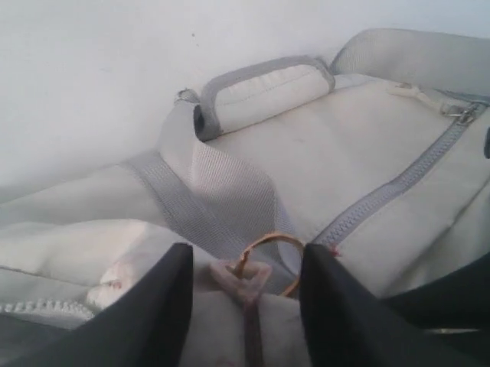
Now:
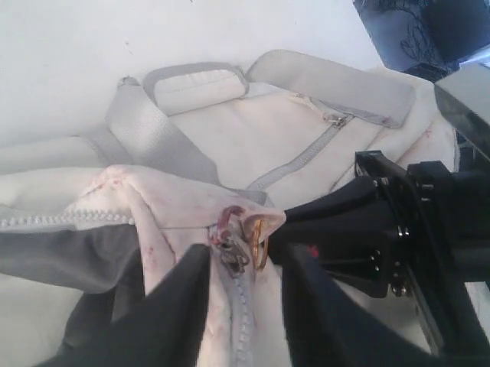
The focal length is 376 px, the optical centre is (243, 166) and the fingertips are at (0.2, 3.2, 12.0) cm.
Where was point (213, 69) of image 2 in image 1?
[288, 66]
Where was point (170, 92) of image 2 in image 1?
[235, 103]
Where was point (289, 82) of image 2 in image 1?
[388, 70]
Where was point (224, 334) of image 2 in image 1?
out of view
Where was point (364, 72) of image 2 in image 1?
out of view
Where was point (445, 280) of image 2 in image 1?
out of view
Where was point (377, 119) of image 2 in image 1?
out of view
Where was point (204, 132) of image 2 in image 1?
[279, 145]
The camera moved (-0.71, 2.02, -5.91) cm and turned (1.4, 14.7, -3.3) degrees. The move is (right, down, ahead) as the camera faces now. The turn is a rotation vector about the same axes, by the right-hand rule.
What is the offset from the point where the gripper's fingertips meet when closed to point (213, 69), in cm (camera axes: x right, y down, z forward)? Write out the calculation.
In image 1: (288, 66)
Lens distortion: small
Without the rotation = (288, 66) rotated by (-1.4, -14.7, 3.3) degrees = (196, 76)
Parallax in x = 196 - 213 = -17 px
Pixels from centre = 196 - 243 = -47 px
Depth = (focal length * move right - pixels from centre * move ahead) / parallax = (376 * (-0.71) - (-47) * (-5.91)) / (-17) = (-266.96 - 277.77) / (-17) = -544.73 / (-17) = 32.0 cm
Right of the camera = (x - centre x) * depth / focal length = (213 - 243) * 32.0 / 376 = -2.6 cm
Down from the camera = (y - centre y) * depth / focal length = (69 - 166) * 32.0 / 376 = -8.3 cm
From the fingertips = (right, down, depth) - fingertips = (-2.6, -8.3, 32.0) - (0.2, 3.2, 12.0) = (-2.8, -11.5, 20.0) cm
Would the fingertips close on that exact spot? no
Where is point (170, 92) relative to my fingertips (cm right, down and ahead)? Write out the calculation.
In image 1: (235, 103)
Lens distortion: small
Without the rotation = (235, 103) rotated by (-1.4, -14.7, 3.3) degrees = (140, 107)
Parallax in x = 140 - 170 = -30 px
Pixels from centre = 140 - 243 = -103 px
Depth = (focal length * move right - pixels from centre * move ahead) / parallax = (376 * (-0.71) - (-103) * (-5.91)) / (-30) = (-266.96 - 608.73) / (-30) = -875.69 / (-30) = 29.2 cm
Right of the camera = (x - centre x) * depth / focal length = (170 - 243) * 29.2 / 376 = -5.7 cm
Down from the camera = (y - centre y) * depth / focal length = (92 - 166) * 29.2 / 376 = -5.7 cm
From the fingertips = (right, down, depth) - fingertips = (-5.7, -5.7, 29.2) - (0.2, 3.2, 12.0) = (-5.9, -8.9, 17.2) cm
Would the fingertips close on that exact spot? no
